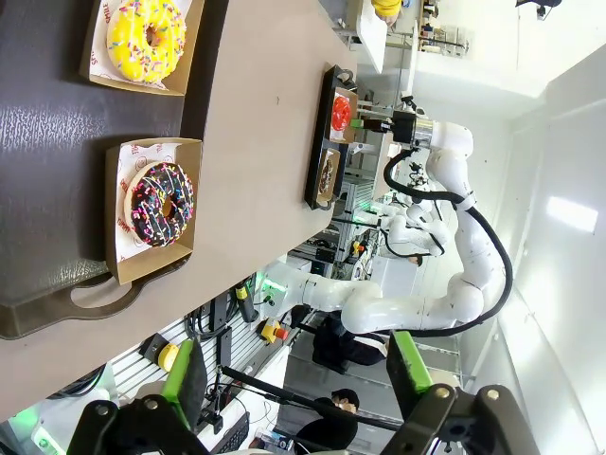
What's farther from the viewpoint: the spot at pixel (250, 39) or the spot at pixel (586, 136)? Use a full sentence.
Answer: Comparing how far the spot at pixel (250, 39) and the spot at pixel (586, 136) are from the camera, the farther is the spot at pixel (586, 136).
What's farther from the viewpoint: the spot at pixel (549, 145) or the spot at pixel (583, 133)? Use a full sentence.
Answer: Comparing how far the spot at pixel (549, 145) and the spot at pixel (583, 133) are from the camera, the farther is the spot at pixel (549, 145).
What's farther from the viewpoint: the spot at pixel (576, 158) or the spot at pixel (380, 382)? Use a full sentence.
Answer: Comparing how far the spot at pixel (576, 158) and the spot at pixel (380, 382) are from the camera, the farther is the spot at pixel (380, 382).
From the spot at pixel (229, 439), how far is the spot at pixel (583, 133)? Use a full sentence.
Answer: Measured in 3D, the distance from the spot at pixel (229, 439) to the spot at pixel (583, 133) is 343 centimetres.
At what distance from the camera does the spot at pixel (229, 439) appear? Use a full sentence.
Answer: In camera coordinates, the spot at pixel (229, 439) has a depth of 99 centimetres.
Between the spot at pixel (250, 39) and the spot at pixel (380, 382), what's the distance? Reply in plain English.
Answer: Straight-line distance, the spot at pixel (250, 39) to the spot at pixel (380, 382): 401 centimetres.
